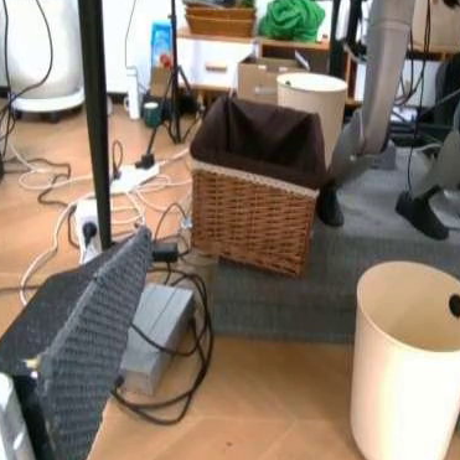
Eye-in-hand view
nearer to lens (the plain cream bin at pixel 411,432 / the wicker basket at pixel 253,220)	plain cream bin
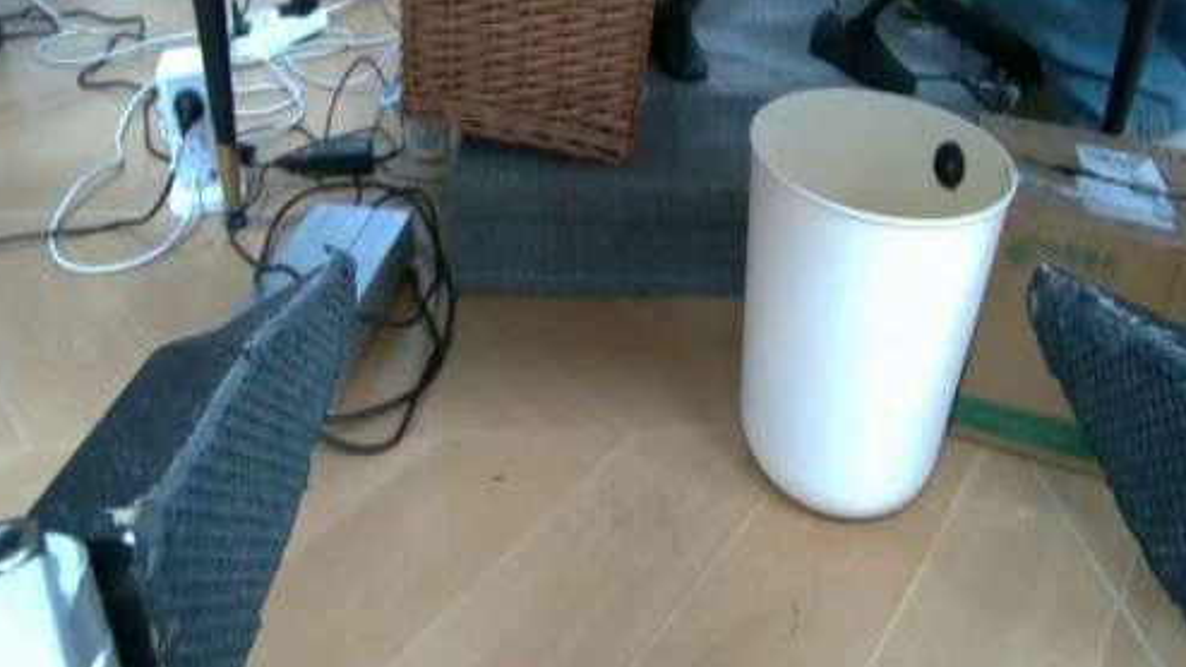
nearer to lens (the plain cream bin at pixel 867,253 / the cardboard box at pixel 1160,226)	plain cream bin
